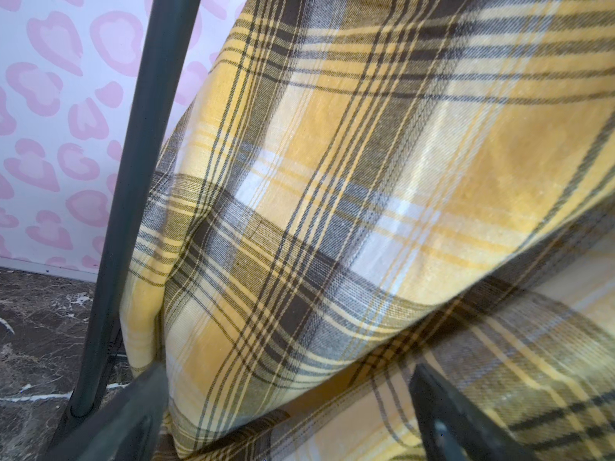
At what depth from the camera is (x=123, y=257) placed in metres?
0.206

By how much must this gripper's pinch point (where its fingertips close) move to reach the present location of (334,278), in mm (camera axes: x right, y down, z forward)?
(23, -23, 63)

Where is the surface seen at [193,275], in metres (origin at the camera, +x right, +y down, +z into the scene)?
(-0.095, 0.035, 0.207)

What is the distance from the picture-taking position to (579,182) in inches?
4.13

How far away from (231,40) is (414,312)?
218mm

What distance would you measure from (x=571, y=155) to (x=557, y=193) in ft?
0.046

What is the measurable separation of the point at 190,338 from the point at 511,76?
244mm

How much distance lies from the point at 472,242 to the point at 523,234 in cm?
1.8

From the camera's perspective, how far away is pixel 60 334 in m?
0.384

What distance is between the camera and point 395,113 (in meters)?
0.152

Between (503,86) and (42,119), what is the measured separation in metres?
0.539

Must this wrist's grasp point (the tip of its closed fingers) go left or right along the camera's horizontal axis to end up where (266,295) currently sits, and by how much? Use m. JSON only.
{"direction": "left", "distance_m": 0.023}

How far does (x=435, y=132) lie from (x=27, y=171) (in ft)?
1.862

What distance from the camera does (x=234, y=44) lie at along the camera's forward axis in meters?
0.193

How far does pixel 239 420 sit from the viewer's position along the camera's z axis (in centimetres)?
17.9

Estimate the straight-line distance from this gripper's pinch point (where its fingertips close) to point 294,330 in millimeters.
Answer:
73

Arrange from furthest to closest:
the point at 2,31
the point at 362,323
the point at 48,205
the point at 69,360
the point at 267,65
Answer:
the point at 48,205 → the point at 69,360 → the point at 2,31 → the point at 267,65 → the point at 362,323

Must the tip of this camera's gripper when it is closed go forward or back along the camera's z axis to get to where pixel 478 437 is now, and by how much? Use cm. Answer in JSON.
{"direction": "back", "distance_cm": 2.7}

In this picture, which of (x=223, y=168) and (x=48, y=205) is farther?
(x=48, y=205)

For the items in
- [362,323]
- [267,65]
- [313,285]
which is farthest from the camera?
[267,65]

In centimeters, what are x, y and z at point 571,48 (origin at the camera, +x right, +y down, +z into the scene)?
(10.5, -6.8, 11.1)

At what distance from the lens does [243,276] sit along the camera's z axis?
0.630 feet

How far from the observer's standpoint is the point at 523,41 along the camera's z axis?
0.395 feet

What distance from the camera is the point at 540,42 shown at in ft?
0.384

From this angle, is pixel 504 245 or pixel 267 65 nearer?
pixel 504 245

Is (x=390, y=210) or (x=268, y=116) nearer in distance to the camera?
(x=390, y=210)

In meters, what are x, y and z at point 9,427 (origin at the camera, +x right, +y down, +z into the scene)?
(-0.365, 0.226, 0.287)
